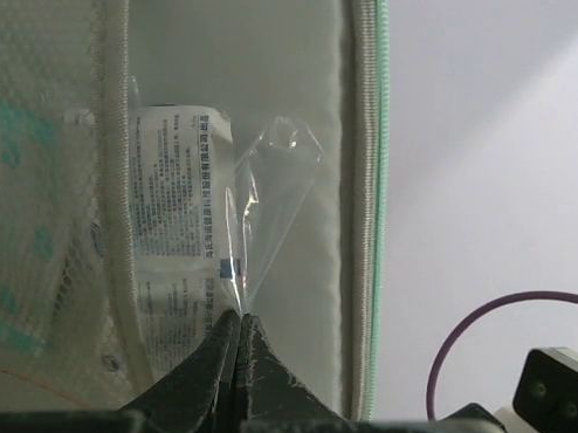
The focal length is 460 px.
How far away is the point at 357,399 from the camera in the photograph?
17.0cm

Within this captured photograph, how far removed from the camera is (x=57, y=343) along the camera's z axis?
0.525 ft

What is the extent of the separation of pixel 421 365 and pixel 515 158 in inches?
14.58

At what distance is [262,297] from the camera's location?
0.509 feet

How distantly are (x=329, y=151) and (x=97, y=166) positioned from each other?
7.2cm

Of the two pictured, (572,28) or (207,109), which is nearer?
(207,109)

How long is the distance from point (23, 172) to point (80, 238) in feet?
0.099

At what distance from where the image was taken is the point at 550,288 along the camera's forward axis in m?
0.776

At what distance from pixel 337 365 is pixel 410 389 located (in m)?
0.619

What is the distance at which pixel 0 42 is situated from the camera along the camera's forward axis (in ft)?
0.469

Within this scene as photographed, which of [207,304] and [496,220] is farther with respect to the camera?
[496,220]

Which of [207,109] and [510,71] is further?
[510,71]

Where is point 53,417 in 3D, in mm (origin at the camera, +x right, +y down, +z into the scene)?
(-17, 15, 32)

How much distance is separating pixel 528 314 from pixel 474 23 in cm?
48.6

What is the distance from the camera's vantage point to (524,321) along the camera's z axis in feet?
2.554

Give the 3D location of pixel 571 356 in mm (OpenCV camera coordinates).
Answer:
(147, 73, 238)

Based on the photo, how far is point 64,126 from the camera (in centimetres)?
14.3

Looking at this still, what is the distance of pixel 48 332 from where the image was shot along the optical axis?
6.30 inches

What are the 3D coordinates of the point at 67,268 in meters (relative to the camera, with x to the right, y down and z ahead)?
(-0.076, 0.018, 0.150)

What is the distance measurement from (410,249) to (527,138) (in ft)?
0.897

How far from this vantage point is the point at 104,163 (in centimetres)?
13.8
